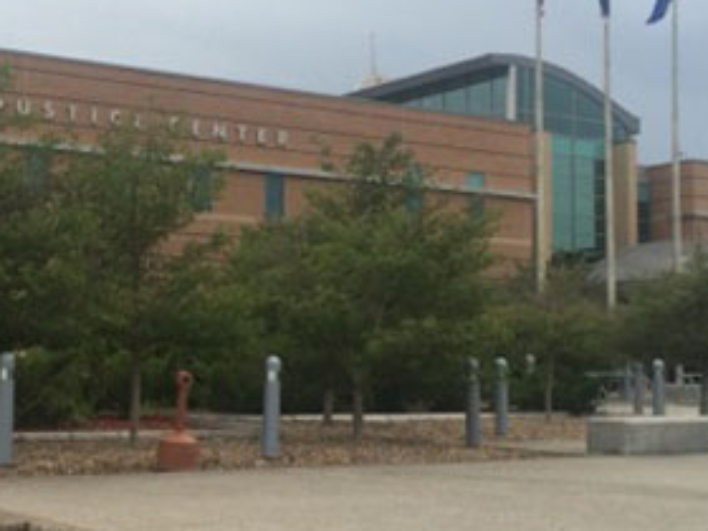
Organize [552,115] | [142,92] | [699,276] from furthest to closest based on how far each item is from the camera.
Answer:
[552,115] → [142,92] → [699,276]

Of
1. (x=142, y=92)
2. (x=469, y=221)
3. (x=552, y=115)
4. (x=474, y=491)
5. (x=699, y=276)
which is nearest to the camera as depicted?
(x=474, y=491)

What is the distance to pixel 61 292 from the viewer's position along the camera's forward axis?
15.2 meters

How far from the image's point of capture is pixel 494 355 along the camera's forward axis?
21.8 meters

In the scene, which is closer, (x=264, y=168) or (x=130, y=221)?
(x=130, y=221)

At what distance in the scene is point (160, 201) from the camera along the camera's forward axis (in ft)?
55.6

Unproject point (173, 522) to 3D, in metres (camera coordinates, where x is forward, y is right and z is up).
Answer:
(10.36, -1.41, -2.01)

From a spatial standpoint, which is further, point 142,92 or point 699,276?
point 142,92

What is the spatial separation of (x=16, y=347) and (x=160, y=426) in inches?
241

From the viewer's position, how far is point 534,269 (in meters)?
43.1

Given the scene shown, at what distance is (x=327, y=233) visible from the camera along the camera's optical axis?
1916 centimetres

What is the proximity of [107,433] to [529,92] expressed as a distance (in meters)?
48.2

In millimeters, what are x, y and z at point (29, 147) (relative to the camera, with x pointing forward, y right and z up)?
(16239, -4013, 1460)

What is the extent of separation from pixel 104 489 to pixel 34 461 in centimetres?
286

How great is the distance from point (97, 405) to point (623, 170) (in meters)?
52.4

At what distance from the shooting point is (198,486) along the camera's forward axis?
13.3 meters

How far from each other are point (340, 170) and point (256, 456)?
6.54 m

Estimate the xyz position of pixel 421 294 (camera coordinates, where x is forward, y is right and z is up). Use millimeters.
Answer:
(18605, 895, -401)

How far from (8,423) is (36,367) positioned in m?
4.11

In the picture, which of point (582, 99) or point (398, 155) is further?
point (582, 99)

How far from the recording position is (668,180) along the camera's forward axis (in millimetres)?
70921

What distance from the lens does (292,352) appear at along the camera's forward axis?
19.3 m

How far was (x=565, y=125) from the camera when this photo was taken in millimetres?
68166
